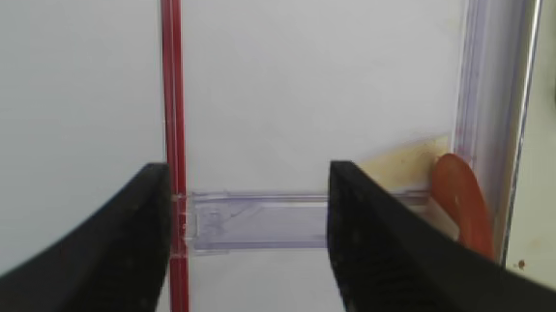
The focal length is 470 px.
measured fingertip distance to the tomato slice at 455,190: 6.3 inches
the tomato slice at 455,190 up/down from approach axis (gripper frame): 2.6 inches down
